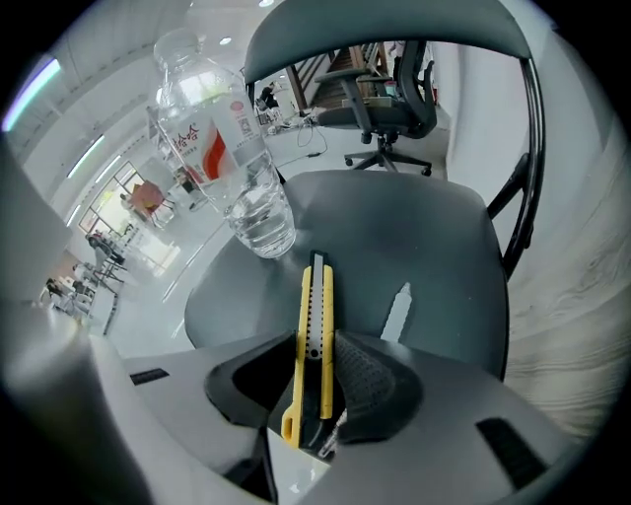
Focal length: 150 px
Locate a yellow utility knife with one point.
x=314, y=336
